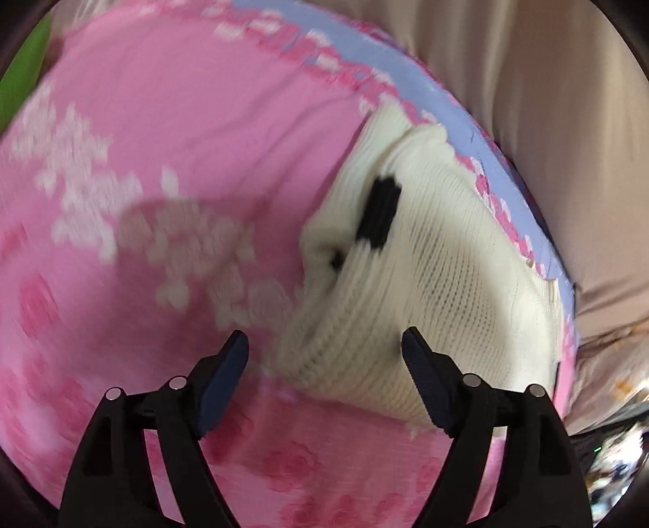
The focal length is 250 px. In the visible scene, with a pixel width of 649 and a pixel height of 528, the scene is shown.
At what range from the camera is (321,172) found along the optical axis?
0.603ft

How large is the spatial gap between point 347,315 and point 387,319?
2.3 cm

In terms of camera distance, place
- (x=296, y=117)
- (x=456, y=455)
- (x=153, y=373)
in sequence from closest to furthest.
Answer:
1. (x=456, y=455)
2. (x=153, y=373)
3. (x=296, y=117)

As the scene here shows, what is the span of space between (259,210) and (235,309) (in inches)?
2.52

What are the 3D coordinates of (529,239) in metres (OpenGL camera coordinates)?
(0.421, 0.057, -0.387)

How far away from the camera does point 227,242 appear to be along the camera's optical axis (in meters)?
0.141

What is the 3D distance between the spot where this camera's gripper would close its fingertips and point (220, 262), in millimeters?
71

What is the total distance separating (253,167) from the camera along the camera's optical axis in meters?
0.159

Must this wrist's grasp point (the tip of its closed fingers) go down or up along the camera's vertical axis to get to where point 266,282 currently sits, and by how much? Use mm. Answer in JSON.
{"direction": "up", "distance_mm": 26}

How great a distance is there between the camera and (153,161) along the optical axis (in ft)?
0.418

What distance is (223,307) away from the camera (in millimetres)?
131

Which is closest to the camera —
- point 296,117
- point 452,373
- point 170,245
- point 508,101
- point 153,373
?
point 452,373

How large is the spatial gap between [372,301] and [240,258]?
0.079m

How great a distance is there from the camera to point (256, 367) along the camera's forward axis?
130mm

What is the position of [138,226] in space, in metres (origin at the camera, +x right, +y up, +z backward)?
(-0.109, 0.024, -0.117)

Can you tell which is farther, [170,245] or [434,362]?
[170,245]

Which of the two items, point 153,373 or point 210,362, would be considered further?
point 153,373

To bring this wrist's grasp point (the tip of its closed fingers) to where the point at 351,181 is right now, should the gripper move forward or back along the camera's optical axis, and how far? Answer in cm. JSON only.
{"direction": "forward", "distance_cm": 3.4}

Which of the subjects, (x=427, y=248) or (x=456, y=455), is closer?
(x=456, y=455)

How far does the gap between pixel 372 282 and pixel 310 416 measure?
91 millimetres

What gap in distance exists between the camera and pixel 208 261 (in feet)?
0.436

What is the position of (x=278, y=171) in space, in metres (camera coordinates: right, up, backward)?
(-0.033, 0.067, -0.167)

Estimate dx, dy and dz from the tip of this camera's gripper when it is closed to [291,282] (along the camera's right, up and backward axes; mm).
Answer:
(-20, 26, -22)

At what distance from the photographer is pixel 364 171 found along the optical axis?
16.9 cm

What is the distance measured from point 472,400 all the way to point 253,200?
15.6 cm

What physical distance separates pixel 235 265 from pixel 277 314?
0.038 metres

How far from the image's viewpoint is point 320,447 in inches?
5.17
